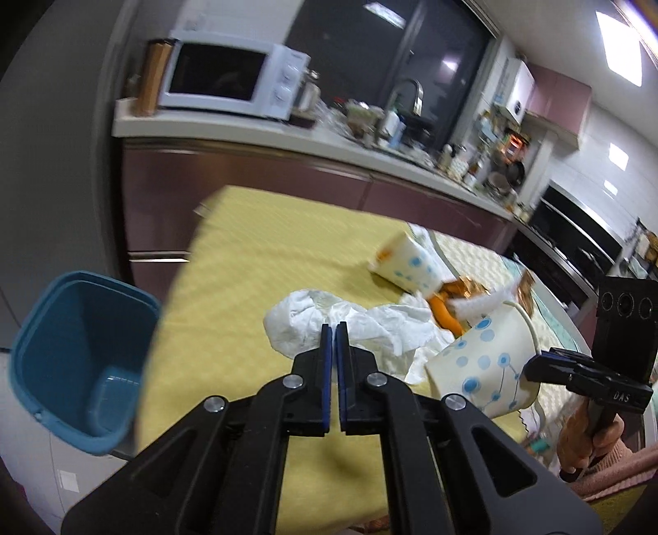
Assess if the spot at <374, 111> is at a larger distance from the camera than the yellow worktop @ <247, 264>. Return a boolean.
True
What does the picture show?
A gripper reaches over a yellow-covered table with crumpled white tissue, dotted paper cups and wrappers, in a kitchen with a blue bin beside the table.
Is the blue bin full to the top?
No, it isn't.
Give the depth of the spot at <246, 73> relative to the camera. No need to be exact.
55cm
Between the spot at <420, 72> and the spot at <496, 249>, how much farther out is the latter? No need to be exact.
45cm
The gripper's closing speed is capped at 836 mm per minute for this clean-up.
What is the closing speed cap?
The closing speed is capped at 836 mm per minute.
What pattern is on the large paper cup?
It has blue dots of different sizes on a white background.
